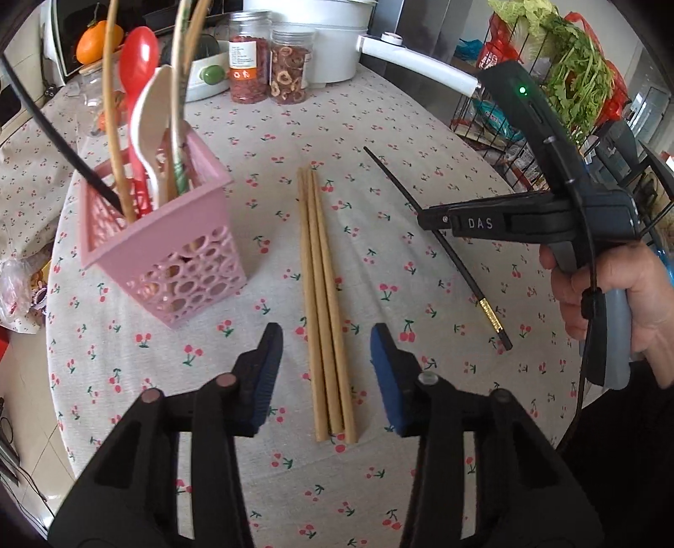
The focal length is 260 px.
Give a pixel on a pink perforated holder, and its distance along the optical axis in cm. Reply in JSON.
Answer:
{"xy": [168, 235], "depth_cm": 9.9}

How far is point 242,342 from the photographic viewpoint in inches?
6.36

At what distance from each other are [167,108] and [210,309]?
13.4 centimetres

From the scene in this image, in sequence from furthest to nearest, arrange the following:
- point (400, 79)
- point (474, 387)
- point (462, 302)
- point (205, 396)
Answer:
point (400, 79) > point (462, 302) > point (474, 387) > point (205, 396)

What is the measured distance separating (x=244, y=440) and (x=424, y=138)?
40.4cm

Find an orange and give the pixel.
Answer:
(98, 44)

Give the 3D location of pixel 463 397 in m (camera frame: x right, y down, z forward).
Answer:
(0.046, 0.044, 0.069)

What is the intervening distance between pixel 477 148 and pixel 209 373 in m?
0.610

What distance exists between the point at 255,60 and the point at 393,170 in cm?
23.9

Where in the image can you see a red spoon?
(137, 55)

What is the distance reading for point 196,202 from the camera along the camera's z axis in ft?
0.317

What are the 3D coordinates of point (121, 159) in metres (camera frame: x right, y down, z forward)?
(-0.113, -0.059, 0.101)

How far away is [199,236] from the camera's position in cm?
11.5

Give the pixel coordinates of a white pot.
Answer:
(337, 38)

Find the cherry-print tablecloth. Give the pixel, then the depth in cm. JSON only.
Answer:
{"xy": [391, 139], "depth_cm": 30.9}

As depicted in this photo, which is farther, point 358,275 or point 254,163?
point 254,163

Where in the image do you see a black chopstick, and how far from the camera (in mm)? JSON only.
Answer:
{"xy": [458, 261], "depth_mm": 203}

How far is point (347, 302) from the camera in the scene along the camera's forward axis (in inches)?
7.34

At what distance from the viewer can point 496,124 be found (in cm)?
37.4

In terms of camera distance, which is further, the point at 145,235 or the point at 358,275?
the point at 358,275

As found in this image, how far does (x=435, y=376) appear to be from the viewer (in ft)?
0.247

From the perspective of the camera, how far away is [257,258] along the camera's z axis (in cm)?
19.5

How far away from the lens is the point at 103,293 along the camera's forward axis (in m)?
0.157
